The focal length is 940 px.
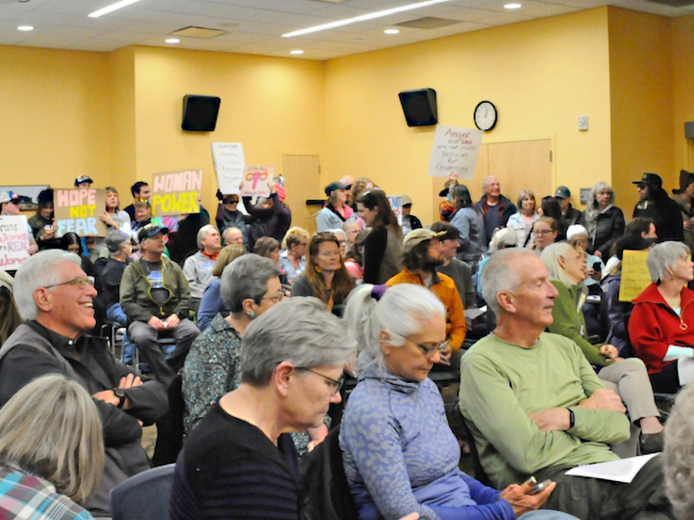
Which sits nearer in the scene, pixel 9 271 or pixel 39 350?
pixel 39 350

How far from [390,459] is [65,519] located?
2.96ft

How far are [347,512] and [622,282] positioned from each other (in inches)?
125

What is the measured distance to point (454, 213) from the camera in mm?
10590

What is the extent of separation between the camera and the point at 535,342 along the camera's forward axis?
334 cm

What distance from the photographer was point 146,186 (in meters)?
11.8

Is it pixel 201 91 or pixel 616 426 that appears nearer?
pixel 616 426

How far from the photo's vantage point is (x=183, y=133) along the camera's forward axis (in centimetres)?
1376

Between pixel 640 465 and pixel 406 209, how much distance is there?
985 cm

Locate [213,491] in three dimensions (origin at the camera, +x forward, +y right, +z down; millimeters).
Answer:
(1805, -256, 446)

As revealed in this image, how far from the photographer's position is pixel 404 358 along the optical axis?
267cm

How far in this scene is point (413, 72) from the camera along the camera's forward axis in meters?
13.9

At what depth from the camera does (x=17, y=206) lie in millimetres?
12035

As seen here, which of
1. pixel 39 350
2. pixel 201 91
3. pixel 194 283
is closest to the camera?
pixel 39 350

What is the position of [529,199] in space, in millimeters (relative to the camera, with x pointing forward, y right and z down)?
(11253, 2147, -713)

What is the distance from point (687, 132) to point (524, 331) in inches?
395

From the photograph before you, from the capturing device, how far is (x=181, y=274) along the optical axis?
23.5ft

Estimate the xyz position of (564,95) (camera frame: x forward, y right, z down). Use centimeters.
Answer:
(1205, 273, -207)

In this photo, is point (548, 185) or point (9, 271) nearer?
point (9, 271)

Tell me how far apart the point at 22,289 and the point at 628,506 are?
6.69 feet

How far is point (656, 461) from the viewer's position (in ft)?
9.34

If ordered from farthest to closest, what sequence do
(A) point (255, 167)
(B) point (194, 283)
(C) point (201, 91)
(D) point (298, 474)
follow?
1. (C) point (201, 91)
2. (A) point (255, 167)
3. (B) point (194, 283)
4. (D) point (298, 474)

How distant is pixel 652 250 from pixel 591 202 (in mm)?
6191
